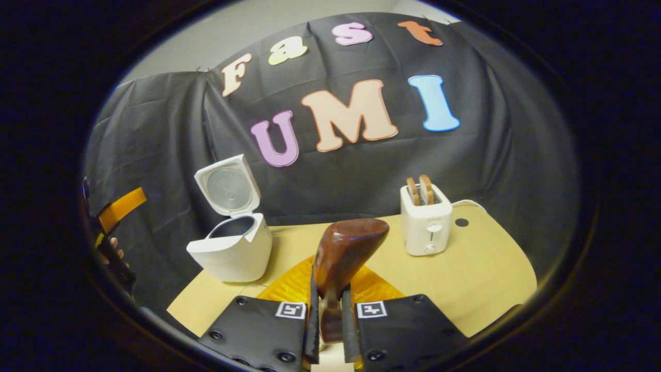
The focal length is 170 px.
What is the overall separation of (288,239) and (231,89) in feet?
3.20

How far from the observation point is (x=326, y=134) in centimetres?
68.8

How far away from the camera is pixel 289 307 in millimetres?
63

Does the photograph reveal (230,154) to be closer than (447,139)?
No

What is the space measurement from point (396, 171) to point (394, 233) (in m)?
0.31

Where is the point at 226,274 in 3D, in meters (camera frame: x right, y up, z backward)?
(-0.312, -0.282, -0.358)

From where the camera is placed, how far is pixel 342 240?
7.0cm

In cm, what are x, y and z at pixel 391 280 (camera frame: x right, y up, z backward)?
(15.9, -27.1, -35.7)

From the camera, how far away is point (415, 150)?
2.043 ft

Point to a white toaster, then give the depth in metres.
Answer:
(426,222), 0.362 metres

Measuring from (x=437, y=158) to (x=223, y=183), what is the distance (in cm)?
87.8

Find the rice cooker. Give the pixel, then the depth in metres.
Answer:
[232,253], 0.338 metres

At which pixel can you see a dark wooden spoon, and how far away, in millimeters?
(349, 247), 70 millimeters

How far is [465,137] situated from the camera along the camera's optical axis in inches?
20.26

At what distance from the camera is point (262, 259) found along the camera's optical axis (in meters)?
0.43

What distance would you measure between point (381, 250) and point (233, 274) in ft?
1.53

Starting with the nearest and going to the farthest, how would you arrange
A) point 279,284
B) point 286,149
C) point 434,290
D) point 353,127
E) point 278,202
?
point 279,284
point 434,290
point 353,127
point 286,149
point 278,202

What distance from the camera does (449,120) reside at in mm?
517

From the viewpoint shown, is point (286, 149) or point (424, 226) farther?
point (286, 149)

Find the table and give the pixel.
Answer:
[479, 279]

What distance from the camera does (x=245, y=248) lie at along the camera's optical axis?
0.37 metres
